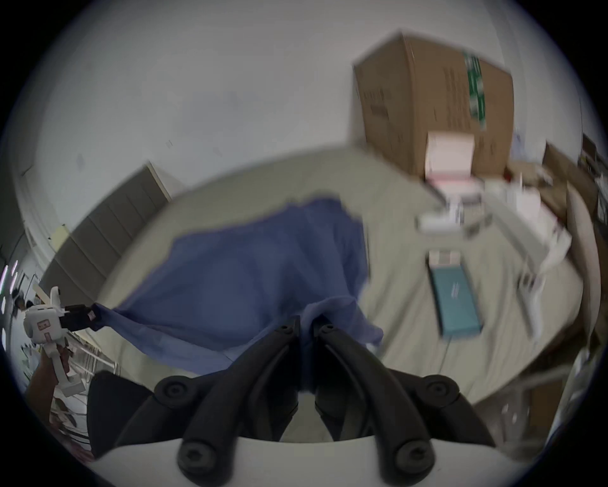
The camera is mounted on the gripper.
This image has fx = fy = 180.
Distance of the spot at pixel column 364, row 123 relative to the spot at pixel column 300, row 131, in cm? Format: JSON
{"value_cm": 38.2}
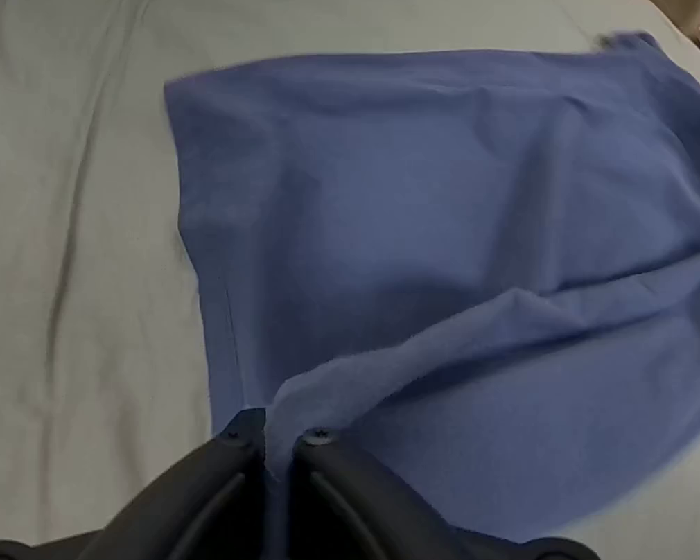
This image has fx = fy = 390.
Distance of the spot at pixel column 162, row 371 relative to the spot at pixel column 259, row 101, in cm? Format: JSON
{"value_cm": 19.0}
